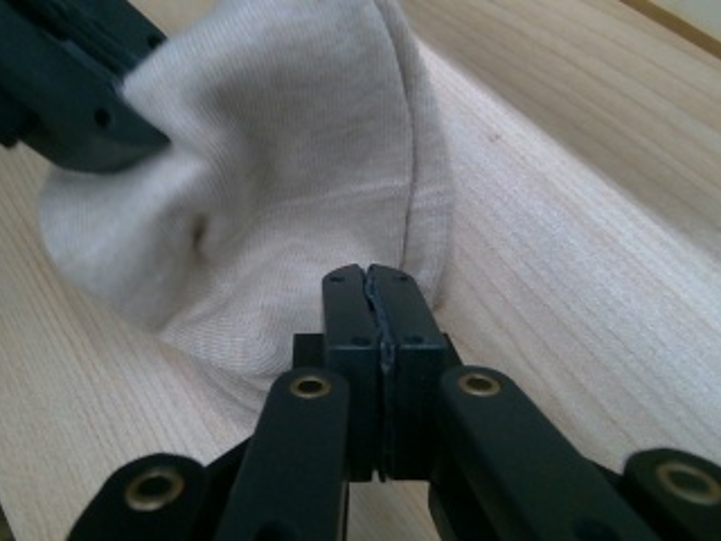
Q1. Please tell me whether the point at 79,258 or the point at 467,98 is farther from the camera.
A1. point at 467,98

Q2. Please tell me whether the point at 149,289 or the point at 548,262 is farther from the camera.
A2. point at 548,262

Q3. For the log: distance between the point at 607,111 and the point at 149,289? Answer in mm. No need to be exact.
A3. 121

